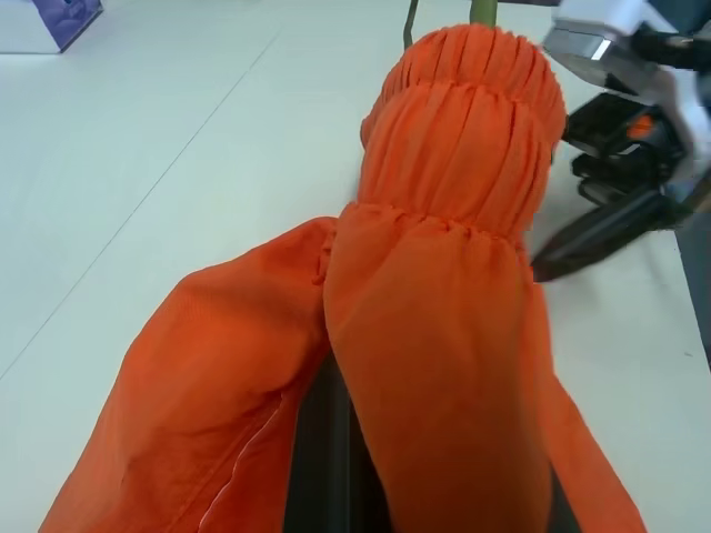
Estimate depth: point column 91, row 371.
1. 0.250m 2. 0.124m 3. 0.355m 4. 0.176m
1. 0.250m

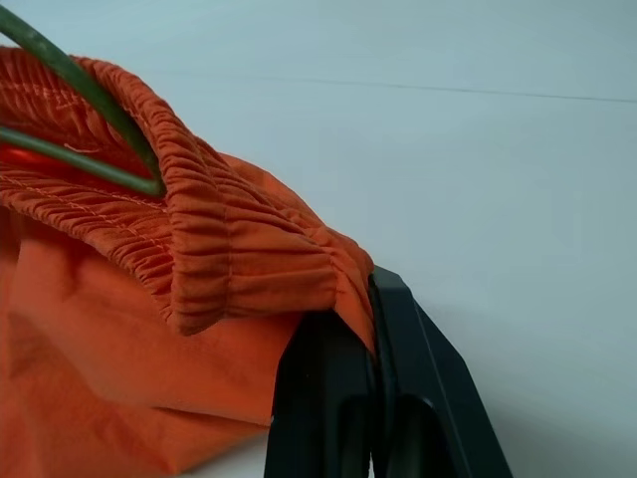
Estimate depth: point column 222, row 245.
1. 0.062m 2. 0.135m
1. 0.062m

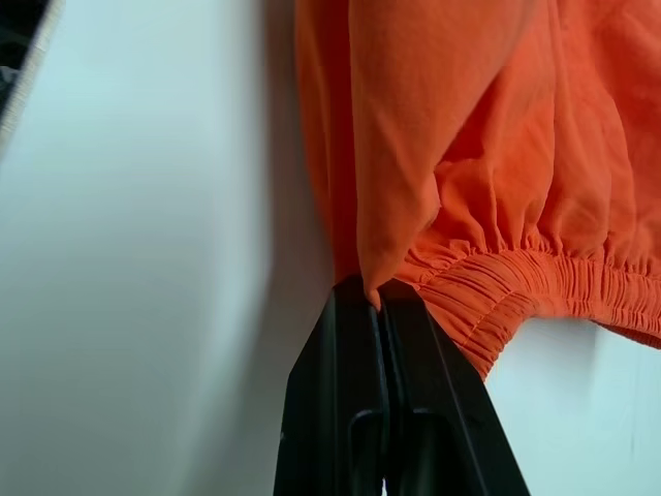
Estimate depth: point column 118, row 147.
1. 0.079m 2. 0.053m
1. 0.079m

